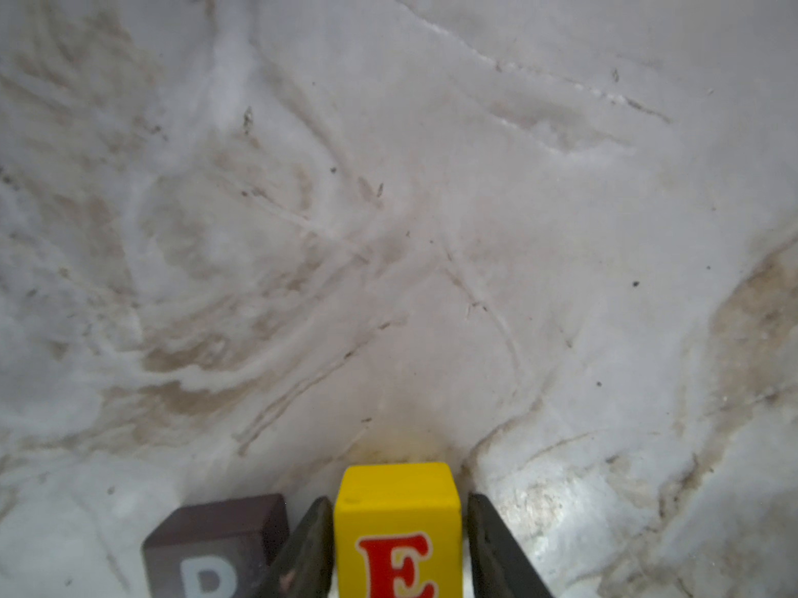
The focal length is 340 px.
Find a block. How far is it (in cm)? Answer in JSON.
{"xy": [397, 507], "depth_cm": 7.7}
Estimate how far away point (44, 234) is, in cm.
9.1
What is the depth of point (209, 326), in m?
0.093
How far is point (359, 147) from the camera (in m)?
0.090
